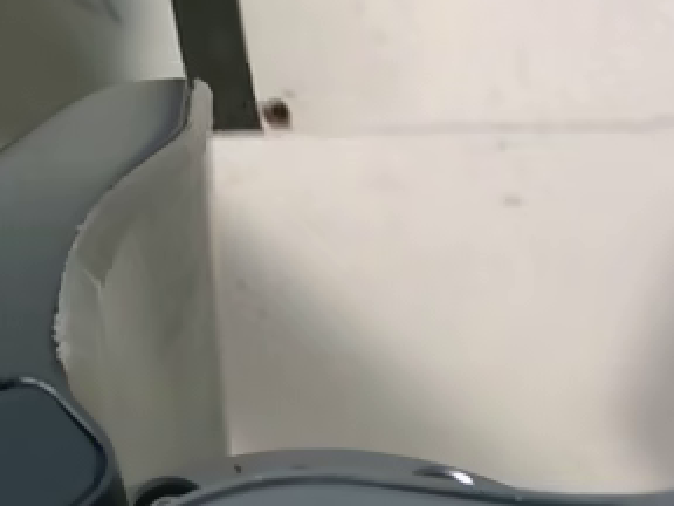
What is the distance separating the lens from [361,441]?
30.9 centimetres

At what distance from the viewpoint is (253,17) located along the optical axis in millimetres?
246

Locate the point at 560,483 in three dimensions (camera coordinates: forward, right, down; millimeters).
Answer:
(298, 67, 70)

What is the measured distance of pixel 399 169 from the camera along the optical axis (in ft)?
0.85

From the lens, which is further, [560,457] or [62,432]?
[560,457]

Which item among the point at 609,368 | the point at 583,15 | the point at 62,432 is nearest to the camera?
the point at 62,432

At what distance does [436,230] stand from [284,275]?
49 mm

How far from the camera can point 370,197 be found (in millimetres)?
265

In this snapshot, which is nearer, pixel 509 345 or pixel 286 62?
pixel 286 62

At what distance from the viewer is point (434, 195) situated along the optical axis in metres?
0.26

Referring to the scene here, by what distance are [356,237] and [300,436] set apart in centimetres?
8.0

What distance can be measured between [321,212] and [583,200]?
0.234 feet

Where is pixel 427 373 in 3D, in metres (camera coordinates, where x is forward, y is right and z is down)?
(0.290, 0.026, 0.036)

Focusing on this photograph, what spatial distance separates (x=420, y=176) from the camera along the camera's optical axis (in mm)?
258

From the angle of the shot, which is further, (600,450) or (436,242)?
(600,450)

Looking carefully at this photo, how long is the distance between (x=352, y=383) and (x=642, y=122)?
118mm

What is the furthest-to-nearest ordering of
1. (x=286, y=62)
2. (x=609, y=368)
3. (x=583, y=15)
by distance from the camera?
(x=609, y=368) > (x=286, y=62) > (x=583, y=15)

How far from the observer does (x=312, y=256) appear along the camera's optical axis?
279mm

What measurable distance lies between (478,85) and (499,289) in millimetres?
61

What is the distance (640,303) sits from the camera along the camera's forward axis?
26.3 centimetres

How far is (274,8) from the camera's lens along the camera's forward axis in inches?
9.58

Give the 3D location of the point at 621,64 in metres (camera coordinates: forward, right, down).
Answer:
(0.233, 0.069, -0.047)

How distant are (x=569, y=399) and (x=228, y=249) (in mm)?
109
